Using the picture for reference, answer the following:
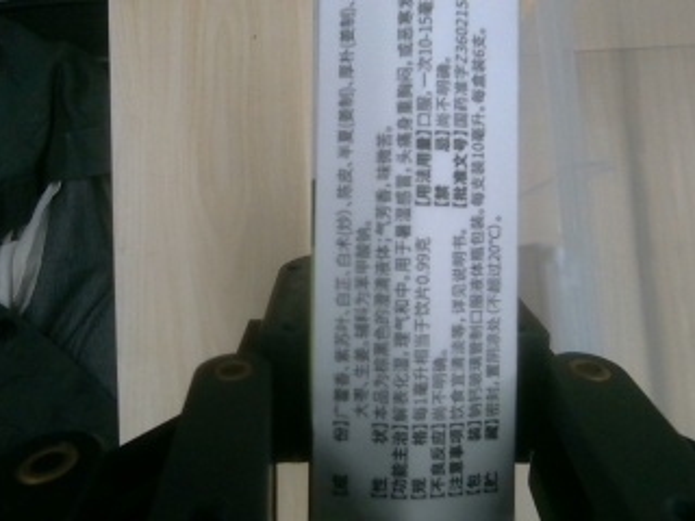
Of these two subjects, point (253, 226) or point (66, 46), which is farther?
point (66, 46)

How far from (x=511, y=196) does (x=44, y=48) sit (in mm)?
407

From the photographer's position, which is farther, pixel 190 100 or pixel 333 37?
pixel 190 100

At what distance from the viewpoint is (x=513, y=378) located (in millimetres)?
74

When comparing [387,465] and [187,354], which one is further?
[187,354]

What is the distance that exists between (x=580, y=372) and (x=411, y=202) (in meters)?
0.04

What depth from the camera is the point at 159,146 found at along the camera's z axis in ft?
0.88

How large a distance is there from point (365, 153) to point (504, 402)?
44 millimetres

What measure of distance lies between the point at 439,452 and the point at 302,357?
2.7 cm

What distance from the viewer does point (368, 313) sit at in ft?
0.23

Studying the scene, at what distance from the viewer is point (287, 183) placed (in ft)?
0.89

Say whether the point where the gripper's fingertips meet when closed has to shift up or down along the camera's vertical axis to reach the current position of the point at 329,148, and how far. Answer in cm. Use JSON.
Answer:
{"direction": "up", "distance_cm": 2.3}

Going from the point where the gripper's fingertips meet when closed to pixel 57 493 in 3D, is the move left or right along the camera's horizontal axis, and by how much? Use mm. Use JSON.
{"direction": "left", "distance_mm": 41}

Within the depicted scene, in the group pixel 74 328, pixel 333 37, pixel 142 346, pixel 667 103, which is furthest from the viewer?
pixel 74 328

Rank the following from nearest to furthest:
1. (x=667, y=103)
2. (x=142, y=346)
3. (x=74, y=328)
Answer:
(x=142, y=346) → (x=667, y=103) → (x=74, y=328)

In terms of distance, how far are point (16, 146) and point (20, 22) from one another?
4.64 inches

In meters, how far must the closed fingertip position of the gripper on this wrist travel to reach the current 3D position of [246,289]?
0.17

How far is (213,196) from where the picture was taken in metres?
0.27

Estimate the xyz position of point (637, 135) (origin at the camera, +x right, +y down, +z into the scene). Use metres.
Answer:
(0.173, -0.075, 0.283)

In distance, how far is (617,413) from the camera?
6.6cm

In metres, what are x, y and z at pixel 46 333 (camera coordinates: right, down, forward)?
(-0.225, 0.054, 0.346)

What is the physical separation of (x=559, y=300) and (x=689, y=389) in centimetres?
9.4

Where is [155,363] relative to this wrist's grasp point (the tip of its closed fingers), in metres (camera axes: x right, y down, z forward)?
(-0.115, 0.052, 0.151)

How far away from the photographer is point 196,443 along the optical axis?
59 millimetres

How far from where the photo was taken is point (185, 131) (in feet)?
0.89

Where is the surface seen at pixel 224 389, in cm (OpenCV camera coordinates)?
(-1.8, 1.9, 7.0)

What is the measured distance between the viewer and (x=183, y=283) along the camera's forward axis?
0.27 metres
